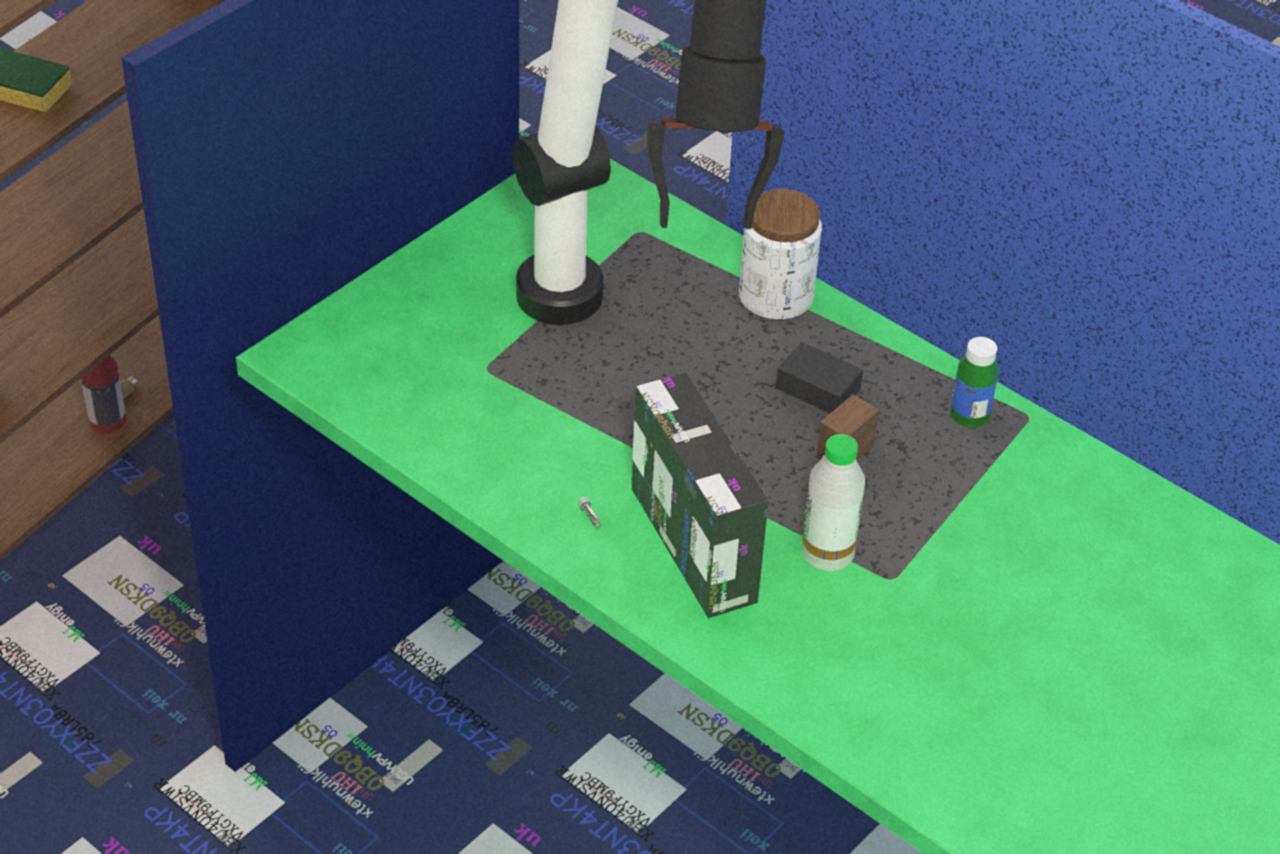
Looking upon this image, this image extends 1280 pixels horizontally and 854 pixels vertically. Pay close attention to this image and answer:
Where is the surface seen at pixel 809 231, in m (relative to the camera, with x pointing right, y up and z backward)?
(0.182, 0.210, -2.527)

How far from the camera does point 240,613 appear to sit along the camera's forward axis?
9.727 ft

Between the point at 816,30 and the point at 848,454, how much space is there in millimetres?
866

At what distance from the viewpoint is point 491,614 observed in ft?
11.014

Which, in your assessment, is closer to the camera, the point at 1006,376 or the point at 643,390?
the point at 643,390

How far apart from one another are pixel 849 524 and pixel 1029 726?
26.2cm

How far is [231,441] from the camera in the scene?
109.04 inches

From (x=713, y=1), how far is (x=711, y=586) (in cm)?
55.4

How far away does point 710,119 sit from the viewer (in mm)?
2151

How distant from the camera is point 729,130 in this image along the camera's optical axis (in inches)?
84.86

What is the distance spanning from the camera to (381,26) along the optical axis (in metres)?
2.603

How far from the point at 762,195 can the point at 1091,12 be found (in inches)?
17.04

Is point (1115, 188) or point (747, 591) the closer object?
point (747, 591)

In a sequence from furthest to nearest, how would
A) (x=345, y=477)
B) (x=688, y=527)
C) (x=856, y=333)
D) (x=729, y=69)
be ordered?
1. (x=345, y=477)
2. (x=856, y=333)
3. (x=688, y=527)
4. (x=729, y=69)

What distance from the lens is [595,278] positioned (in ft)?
8.504

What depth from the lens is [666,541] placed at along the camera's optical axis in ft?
7.710

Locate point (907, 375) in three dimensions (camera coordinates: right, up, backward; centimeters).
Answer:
(29.0, 5.6, -254.9)
